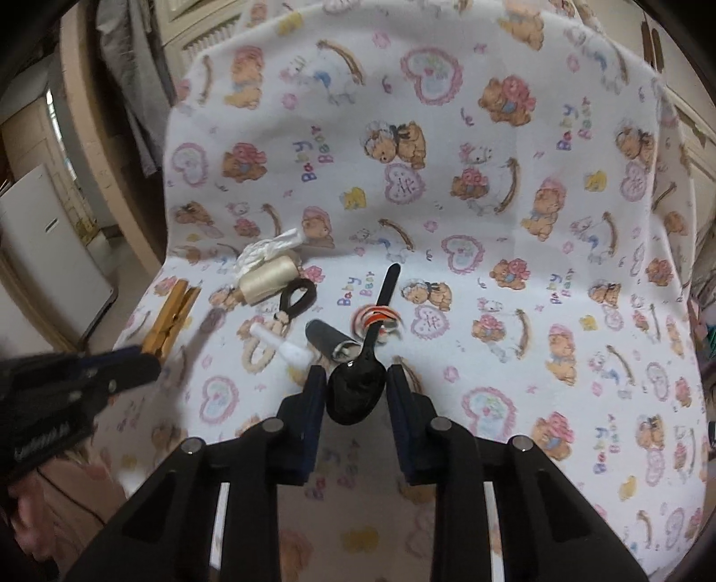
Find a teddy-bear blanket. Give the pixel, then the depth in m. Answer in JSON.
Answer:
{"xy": [514, 215], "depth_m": 0.154}

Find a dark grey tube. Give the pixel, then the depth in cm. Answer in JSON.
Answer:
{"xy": [331, 340], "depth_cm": 15.8}

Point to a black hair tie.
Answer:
[297,297]

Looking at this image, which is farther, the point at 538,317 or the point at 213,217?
the point at 213,217

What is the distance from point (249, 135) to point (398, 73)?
0.098 m

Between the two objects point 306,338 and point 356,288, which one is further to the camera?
point 356,288

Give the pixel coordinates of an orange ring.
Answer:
(378, 318)

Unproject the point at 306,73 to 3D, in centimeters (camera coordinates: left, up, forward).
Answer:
(2.8, 13.1, 11.4)

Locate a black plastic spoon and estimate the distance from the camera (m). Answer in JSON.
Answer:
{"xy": [355, 395], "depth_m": 0.119}

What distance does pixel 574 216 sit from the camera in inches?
5.38

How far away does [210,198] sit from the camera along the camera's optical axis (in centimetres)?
17.6

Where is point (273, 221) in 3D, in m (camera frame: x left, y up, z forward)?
(0.063, 0.061, 0.195)

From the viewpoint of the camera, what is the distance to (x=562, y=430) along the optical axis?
113 mm

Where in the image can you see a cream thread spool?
(268, 279)

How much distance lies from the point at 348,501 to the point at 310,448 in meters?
0.069

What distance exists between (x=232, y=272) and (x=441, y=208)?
0.643ft

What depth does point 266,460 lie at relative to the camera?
62 mm

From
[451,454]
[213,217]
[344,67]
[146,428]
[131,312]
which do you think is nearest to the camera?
[451,454]

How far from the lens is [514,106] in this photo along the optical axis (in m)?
0.101

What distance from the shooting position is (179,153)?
0.147 metres

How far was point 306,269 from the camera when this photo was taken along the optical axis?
9.10 inches

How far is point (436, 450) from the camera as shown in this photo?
0.232 ft

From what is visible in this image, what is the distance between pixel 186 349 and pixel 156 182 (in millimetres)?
679
